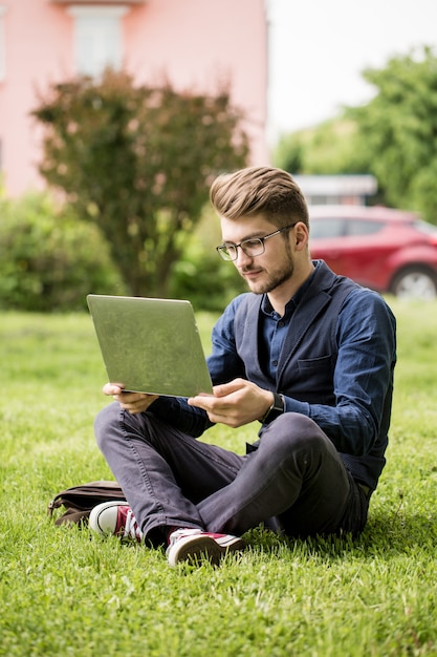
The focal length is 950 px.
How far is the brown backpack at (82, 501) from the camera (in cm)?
371.9
